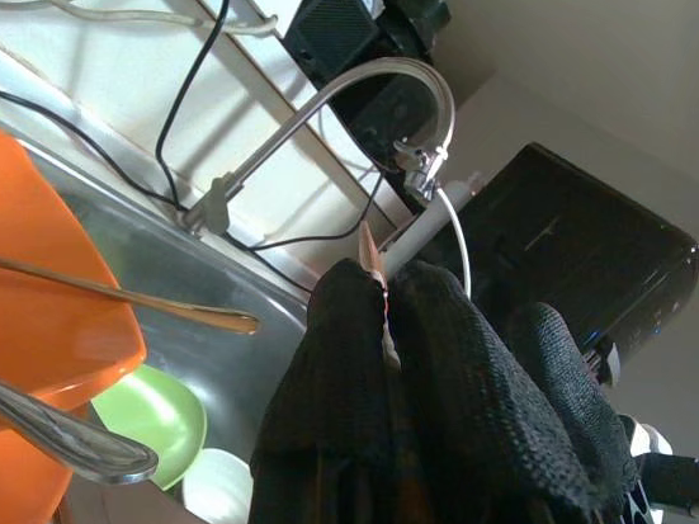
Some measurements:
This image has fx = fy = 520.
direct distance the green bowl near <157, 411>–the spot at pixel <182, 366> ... 16 centimetres.
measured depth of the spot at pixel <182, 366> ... 68 centimetres.
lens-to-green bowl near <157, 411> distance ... 53 centimetres.
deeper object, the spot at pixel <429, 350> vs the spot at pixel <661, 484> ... The spot at pixel <661, 484>.
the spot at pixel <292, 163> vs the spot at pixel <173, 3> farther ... The spot at pixel <292, 163>.
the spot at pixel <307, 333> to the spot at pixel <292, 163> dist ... 67 centimetres.
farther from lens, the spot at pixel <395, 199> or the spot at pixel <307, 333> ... The spot at pixel <395, 199>.
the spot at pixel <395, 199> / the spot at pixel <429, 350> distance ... 81 centimetres.
